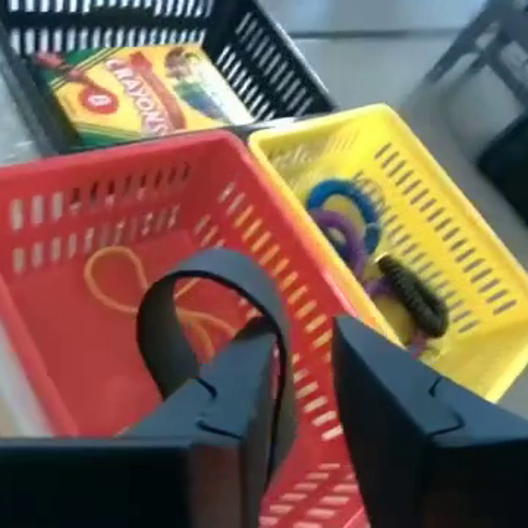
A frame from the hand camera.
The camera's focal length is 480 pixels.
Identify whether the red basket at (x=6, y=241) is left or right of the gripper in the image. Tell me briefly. Left!
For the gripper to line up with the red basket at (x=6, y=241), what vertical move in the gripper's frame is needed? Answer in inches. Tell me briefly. Just 0.1 inches up.
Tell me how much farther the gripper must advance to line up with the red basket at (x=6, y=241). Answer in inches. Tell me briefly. Estimated 2.6 inches.
